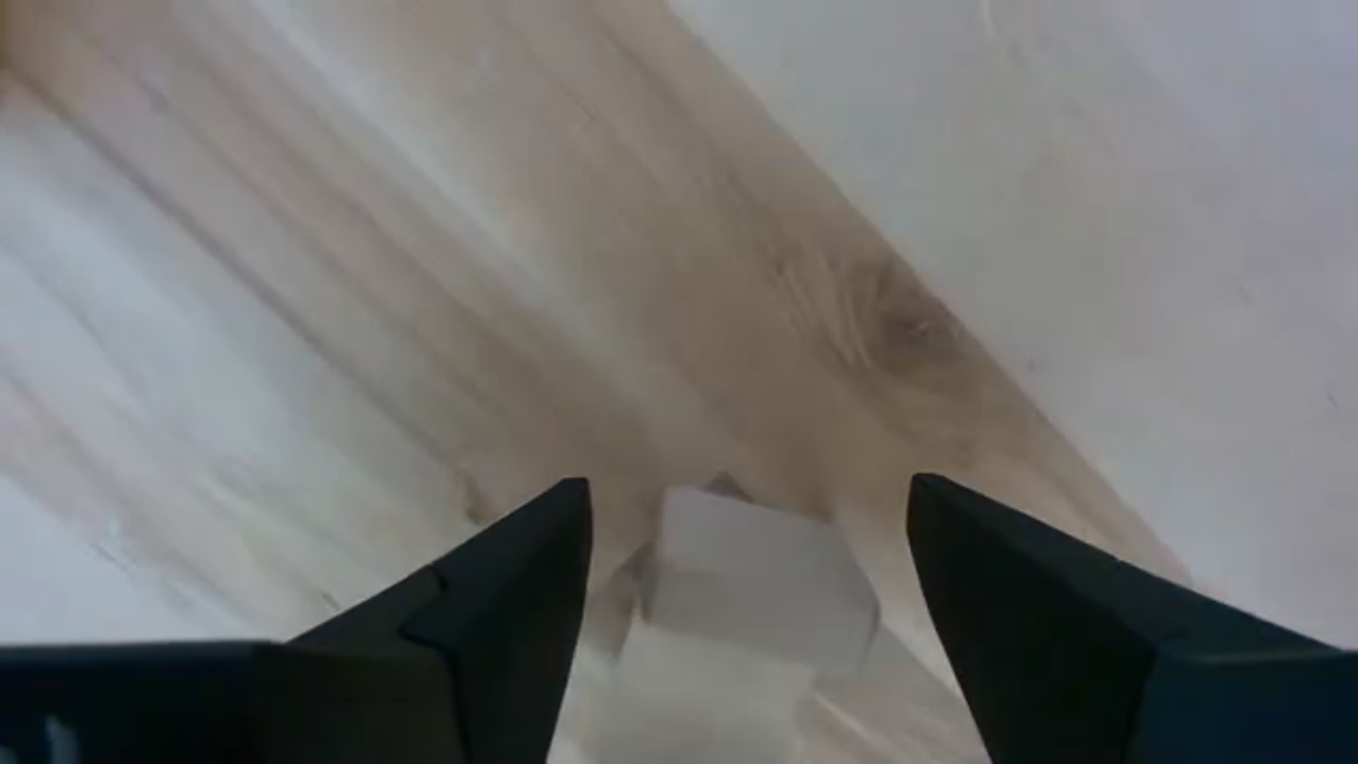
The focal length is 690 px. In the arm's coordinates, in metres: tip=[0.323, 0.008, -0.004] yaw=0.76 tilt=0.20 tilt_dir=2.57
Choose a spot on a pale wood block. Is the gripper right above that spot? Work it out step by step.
Pale wood block: at (756, 599)
Where the gripper would land: (748, 500)
Error right in the picture ≈ 0.001 m
Error up in the picture ≈ -0.016 m
Picture right, in the arm's axes = (cos(yaw), sin(yaw)) = (cos(0.76), sin(0.76)) = (0.725, 0.689)
Picture up, in the arm's axes = (-sin(yaw), cos(yaw)) = (-0.689, 0.725)
Move = error right × picture right + error up × picture up = 0.001 × (0.725, 0.689) + (-0.016) × (-0.689, 0.725) = (0.012, -0.011) m
Goal = tip + move = (0.323, 0.008) + (0.012, -0.011) = (0.335, -0.003) m
Distance to move = √(0.012² + (-0.011)²) = 0.016 m
Lined up (within 0.02 m)? 0.016 < 0.02, so yes
